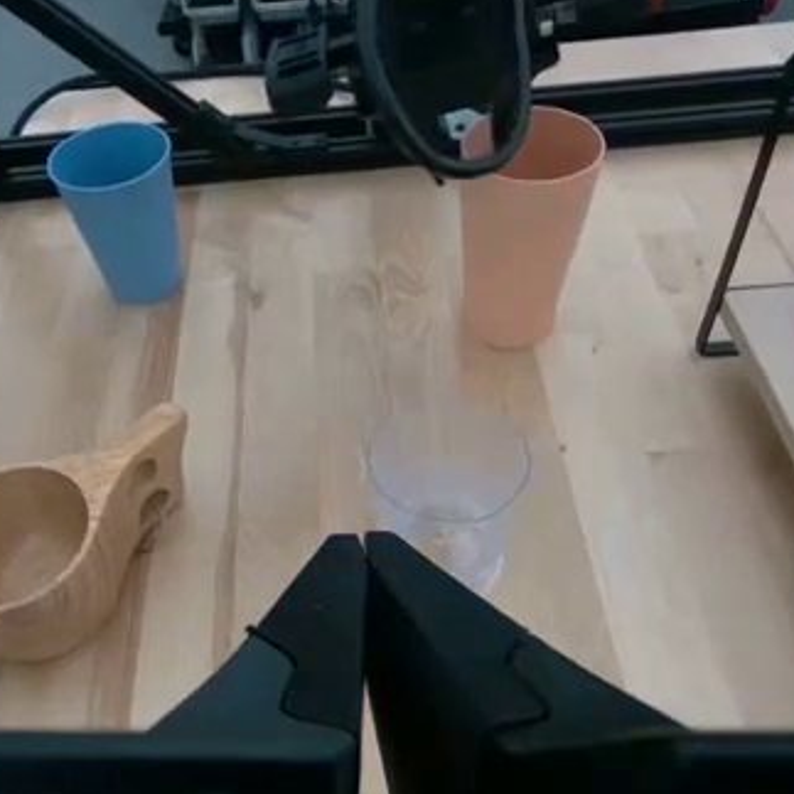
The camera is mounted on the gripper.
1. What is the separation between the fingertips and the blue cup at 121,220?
44.6 centimetres
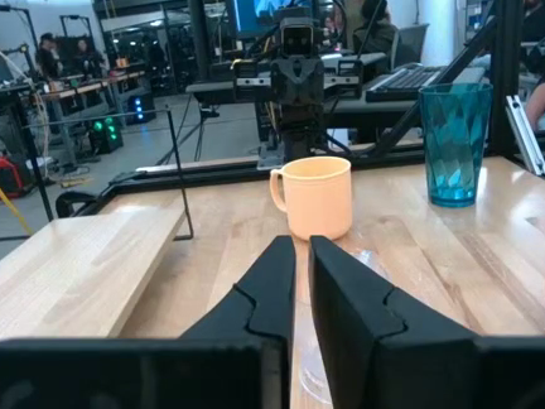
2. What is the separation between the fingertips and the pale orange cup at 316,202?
37.4 centimetres
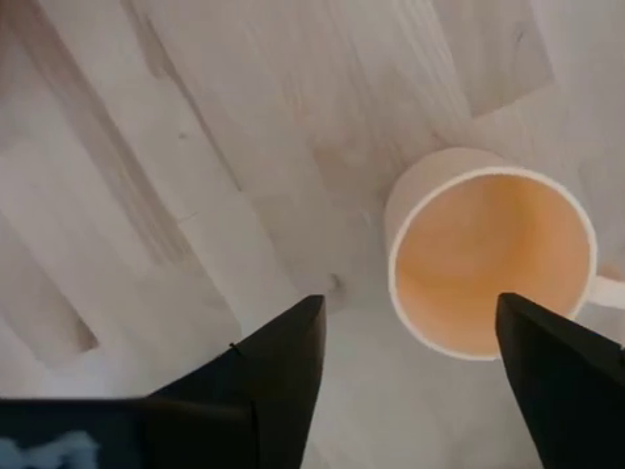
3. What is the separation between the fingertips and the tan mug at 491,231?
16.5 centimetres
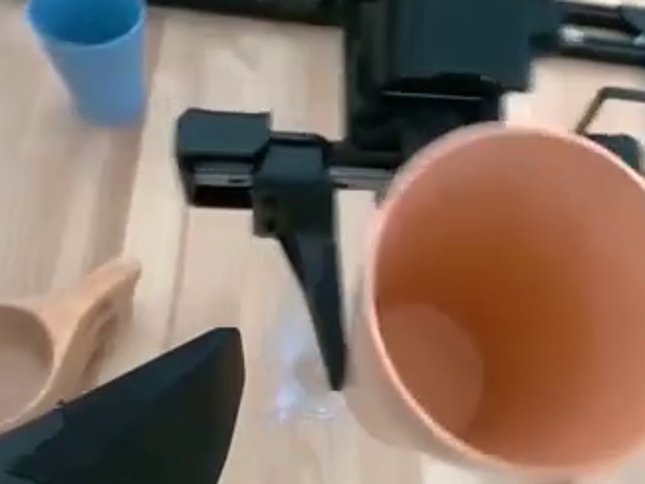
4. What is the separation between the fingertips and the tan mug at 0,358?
44.3 centimetres
